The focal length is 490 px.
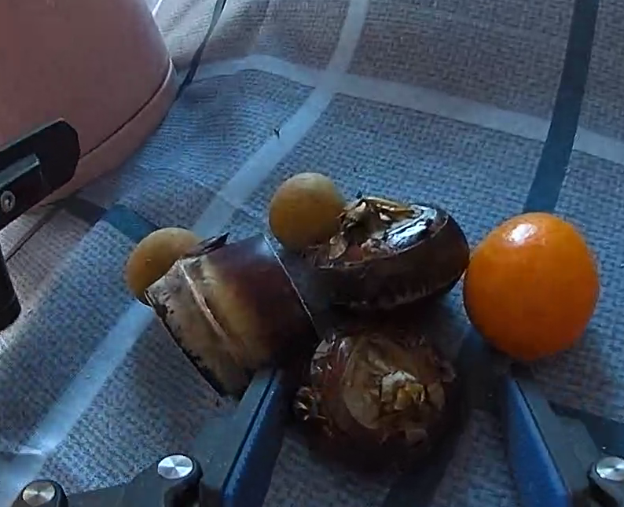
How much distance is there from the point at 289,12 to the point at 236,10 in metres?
0.040

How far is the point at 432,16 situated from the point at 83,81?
0.540ft

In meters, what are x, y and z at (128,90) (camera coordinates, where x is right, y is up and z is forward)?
(-0.096, 0.081, 0.224)

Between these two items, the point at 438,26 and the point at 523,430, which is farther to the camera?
the point at 438,26

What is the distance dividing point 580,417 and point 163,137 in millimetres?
218

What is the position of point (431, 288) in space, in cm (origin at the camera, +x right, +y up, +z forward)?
(2.9, -0.9, 11.4)

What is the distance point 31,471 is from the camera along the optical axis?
126 millimetres

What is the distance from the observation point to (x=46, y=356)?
15.0cm

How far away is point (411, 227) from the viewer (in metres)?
0.118

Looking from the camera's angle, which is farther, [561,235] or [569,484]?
[561,235]

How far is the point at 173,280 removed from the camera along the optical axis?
12.2cm

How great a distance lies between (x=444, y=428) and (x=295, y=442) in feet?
0.129

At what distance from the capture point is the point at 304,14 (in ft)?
0.746

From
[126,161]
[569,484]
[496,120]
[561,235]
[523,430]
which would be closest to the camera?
[569,484]

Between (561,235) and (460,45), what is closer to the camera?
(561,235)

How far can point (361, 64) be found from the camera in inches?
8.08

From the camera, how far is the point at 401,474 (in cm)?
11.0

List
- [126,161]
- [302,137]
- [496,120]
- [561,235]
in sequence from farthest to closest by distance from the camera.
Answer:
[126,161], [302,137], [496,120], [561,235]

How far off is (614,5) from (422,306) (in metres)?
0.158

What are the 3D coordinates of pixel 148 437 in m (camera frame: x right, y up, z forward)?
(-0.050, -0.054, 0.130)

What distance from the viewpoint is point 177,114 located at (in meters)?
0.245

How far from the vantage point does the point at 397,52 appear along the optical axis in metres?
0.196

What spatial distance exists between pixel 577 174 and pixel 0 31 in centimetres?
24.8
